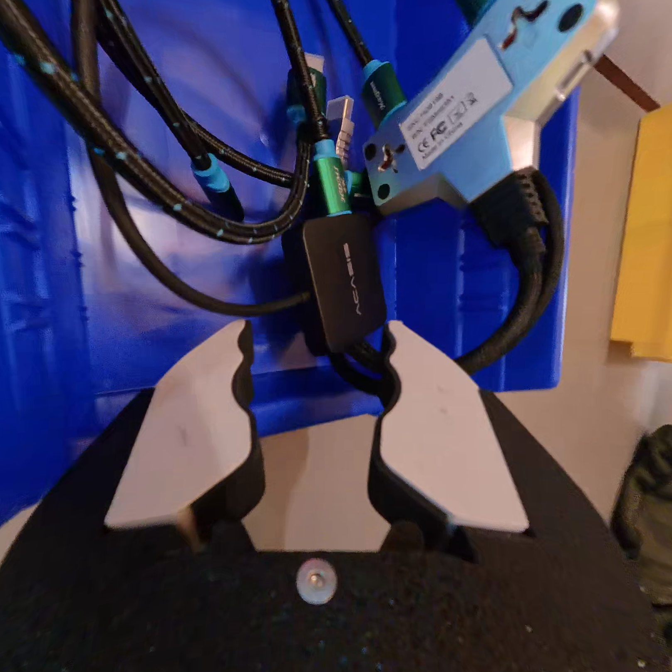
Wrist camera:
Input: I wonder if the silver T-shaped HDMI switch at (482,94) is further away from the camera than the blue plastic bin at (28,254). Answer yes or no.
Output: yes
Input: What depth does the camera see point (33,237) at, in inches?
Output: 3.8 in
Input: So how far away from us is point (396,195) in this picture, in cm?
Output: 16.7 cm
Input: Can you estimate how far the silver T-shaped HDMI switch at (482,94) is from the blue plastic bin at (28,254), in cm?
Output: 16.6 cm
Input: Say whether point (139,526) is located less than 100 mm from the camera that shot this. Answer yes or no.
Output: yes
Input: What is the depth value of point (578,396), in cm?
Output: 40.3 cm
